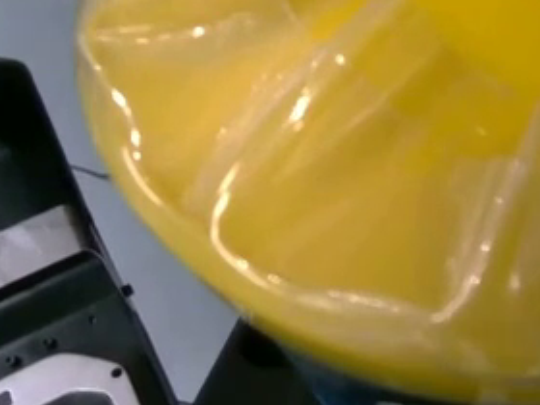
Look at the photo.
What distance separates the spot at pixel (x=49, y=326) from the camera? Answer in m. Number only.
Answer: 0.546
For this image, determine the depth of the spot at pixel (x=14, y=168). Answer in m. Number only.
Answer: 0.602
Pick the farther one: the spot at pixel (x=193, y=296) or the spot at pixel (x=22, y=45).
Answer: spot at pixel (x=22, y=45)
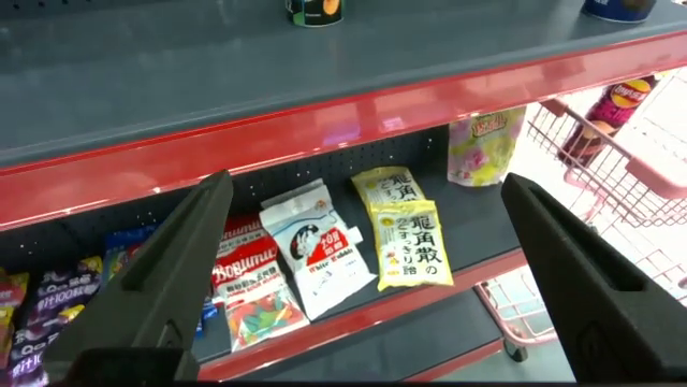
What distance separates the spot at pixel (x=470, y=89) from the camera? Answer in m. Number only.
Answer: 0.311
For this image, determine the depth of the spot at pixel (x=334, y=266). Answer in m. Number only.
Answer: 0.620
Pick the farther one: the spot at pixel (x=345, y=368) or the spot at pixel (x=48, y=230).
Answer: spot at pixel (x=345, y=368)
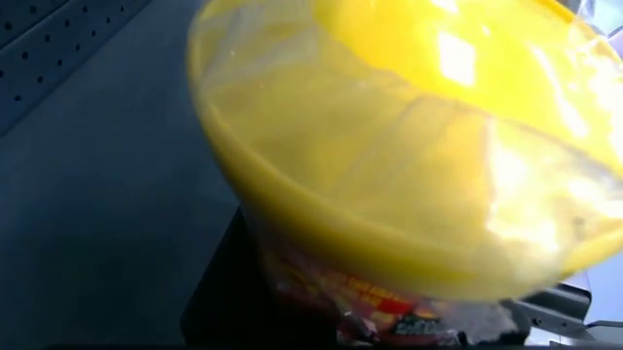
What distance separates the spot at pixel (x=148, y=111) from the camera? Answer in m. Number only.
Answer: 0.287
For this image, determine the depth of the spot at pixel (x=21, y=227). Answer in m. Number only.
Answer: 0.215
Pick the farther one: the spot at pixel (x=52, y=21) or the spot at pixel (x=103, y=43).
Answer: spot at pixel (x=103, y=43)
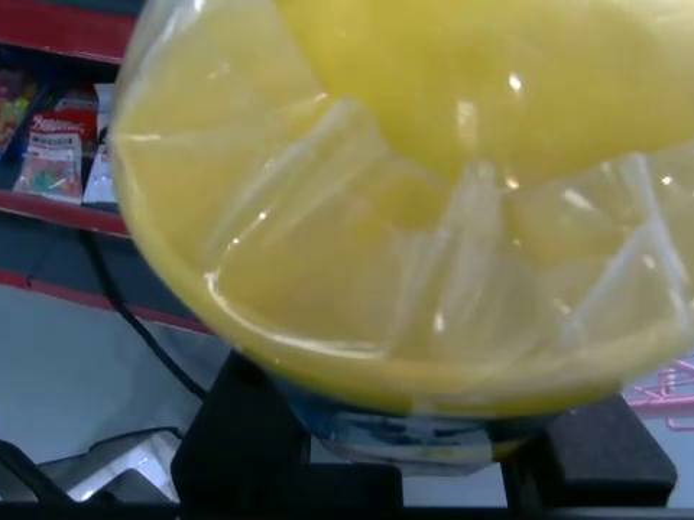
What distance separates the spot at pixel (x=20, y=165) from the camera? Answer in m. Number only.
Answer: 0.864
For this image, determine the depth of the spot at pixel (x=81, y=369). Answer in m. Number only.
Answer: 1.179
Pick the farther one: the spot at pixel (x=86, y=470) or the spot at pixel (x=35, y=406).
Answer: spot at pixel (x=35, y=406)
